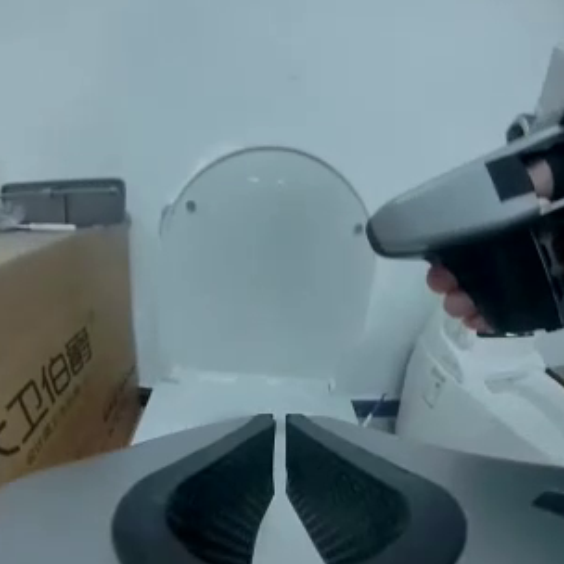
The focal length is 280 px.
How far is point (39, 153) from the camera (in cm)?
61.8
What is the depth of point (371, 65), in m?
0.63
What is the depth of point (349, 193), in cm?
44.8
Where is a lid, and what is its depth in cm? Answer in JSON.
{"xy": [266, 253], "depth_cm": 45.7}
